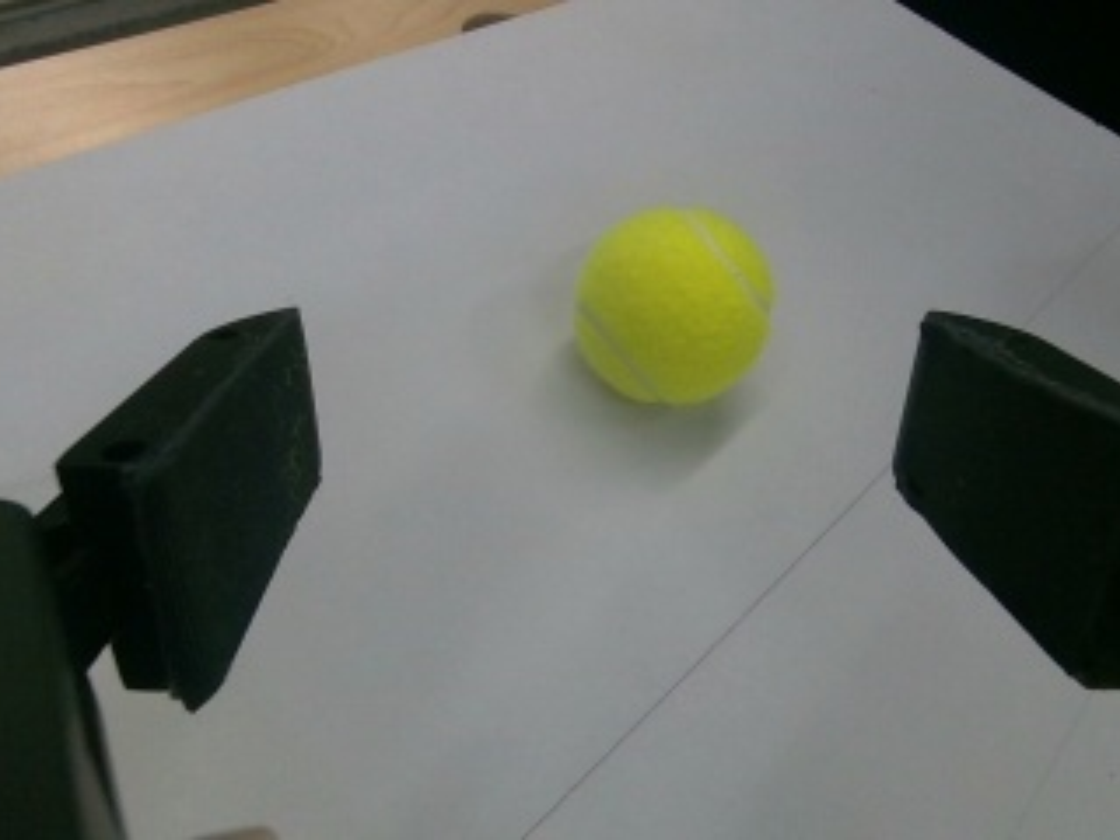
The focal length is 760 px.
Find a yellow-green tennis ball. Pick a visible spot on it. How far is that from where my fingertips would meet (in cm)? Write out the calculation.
Where the fingertips would meet: pixel (593, 387), depth ≈ 10.8 cm
Yellow-green tennis ball: pixel (677, 292), depth ≈ 23.1 cm
Forward = object depth - fingertip depth = 23.1 - 10.8 = 12.3 cm
Right of the fingertips ≈ 3.1 cm
Down from the fingertips ≈ -3.4 cm
Straight-line distance = √(forward² + right² + down²) = √(12.3² + 3.1² + (-3.4)²) = 13.1 cm
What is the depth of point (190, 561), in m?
0.073
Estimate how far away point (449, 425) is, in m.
0.256
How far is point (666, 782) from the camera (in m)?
0.203
